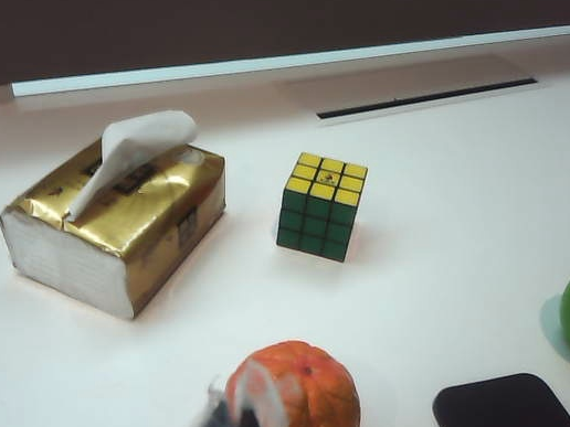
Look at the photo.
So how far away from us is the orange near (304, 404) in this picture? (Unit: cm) I'd estimate 22.8 centimeters.
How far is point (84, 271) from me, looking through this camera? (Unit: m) Close to 0.322 meters.
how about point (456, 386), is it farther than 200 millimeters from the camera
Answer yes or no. Yes.
